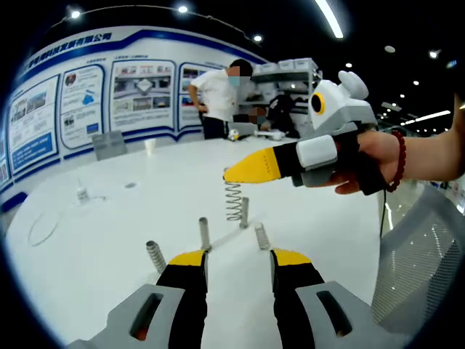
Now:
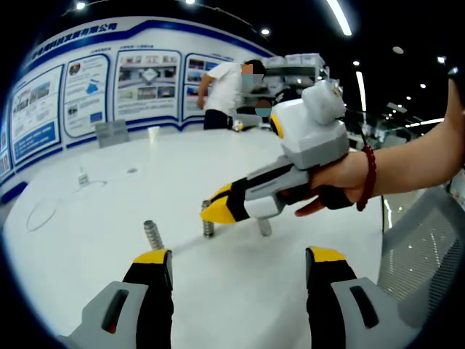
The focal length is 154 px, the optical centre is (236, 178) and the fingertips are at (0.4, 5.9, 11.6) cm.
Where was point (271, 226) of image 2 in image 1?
[268, 238]
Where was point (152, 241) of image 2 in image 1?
[155, 260]
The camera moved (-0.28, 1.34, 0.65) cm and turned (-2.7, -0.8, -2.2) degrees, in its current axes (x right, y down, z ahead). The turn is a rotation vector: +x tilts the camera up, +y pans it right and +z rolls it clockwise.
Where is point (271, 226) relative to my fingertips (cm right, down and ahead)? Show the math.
Match in image 1: (268, 238)
Lens distortion: small
With the camera's turn undone = (268, 238) rotated by (2.7, 0.8, 2.2) degrees = (268, 231)
Parallax in y = 231 − 226 = 5 px, too small to triangulate
Depth by eye ≈ 23.8 cm
Right of the camera ≈ 5.8 cm
Down from the camera ≈ 7.8 cm
Offset = (right, down, depth) − fingertips = (5.8, 7.8, 23.8) − (0.4, 5.9, 11.6) = (5.4, 1.9, 12.2) cm
If I closed now, would that point be between the fingertips? no
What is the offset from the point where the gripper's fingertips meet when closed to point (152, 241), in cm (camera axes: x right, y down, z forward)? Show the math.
Match in image 1: (155, 260)
Lens distortion: too large to triangulate
Depth by eye ≈ 14.8 cm
Right of the camera ≈ -9.5 cm
Down from the camera ≈ 7.2 cm
Offset = (right, down, depth) − fingertips = (-9.5, 7.2, 14.8) − (0.4, 5.9, 11.6) = (-9.9, 1.3, 3.2) cm
If I closed now, would that point be between the fingertips? no
